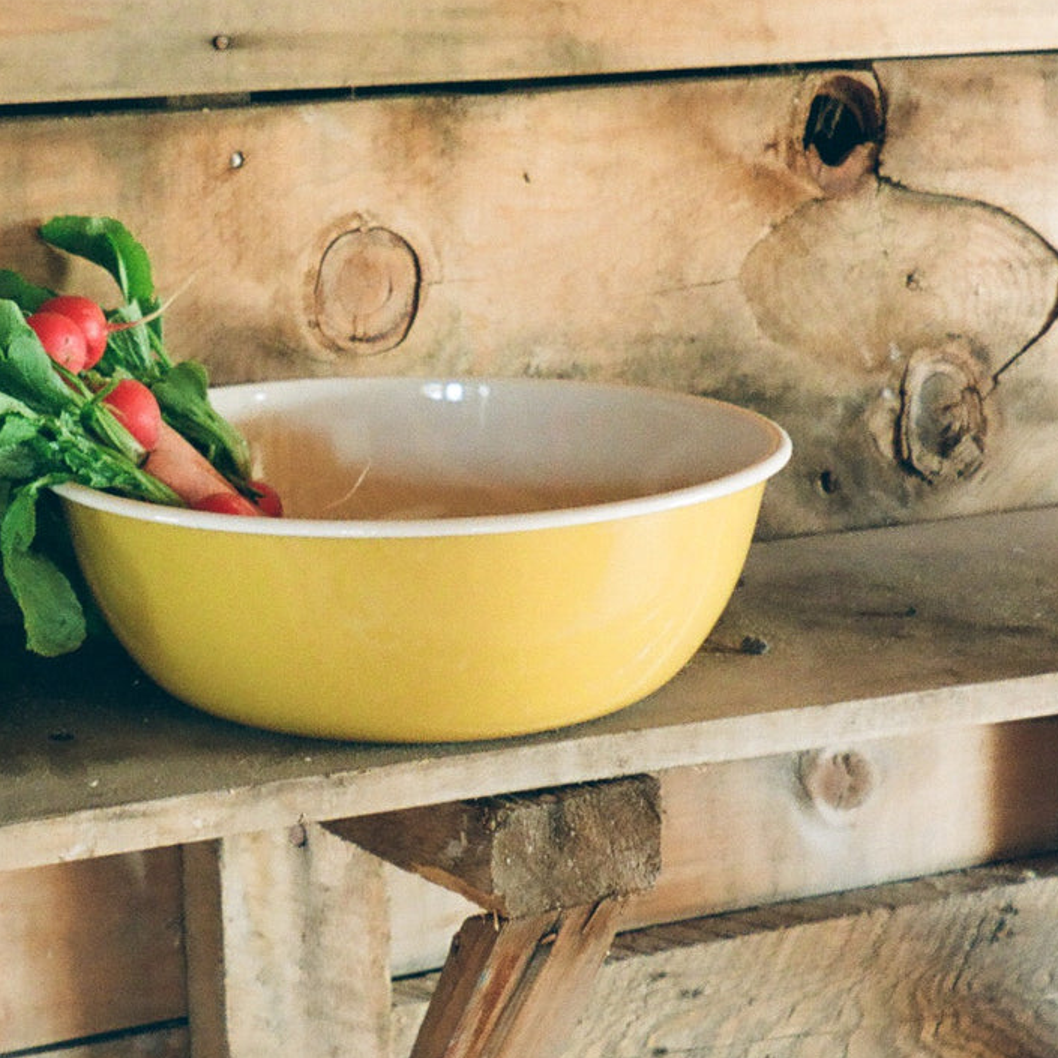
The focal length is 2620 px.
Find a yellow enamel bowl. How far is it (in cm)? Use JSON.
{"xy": [437, 553], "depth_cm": 97.2}
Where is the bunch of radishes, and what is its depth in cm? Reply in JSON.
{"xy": [143, 414], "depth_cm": 105.1}
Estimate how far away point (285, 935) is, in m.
1.305
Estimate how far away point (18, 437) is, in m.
1.000
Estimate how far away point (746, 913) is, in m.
1.470
